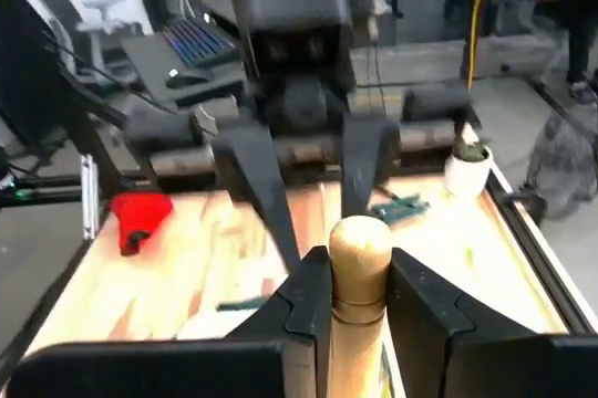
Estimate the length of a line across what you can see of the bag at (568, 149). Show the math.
Physical size ≈ 52.4 cm
Endpoints: (558, 218), (575, 106)
Apparent size = √((575 - 558)² + (218 - 106)²) = 113 px
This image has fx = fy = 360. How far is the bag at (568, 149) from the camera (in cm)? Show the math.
Distance from the camera = focal length · physical size / apparent size = 360 · 52.4 / 113 = 166.9 cm
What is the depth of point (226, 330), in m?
0.348
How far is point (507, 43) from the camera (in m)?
3.305
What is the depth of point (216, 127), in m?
0.184
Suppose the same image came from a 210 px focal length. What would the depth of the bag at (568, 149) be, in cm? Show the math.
Distance from the camera = focal length · physical size / apparent size = 210 · 52.4 / 113 = 97.4 cm
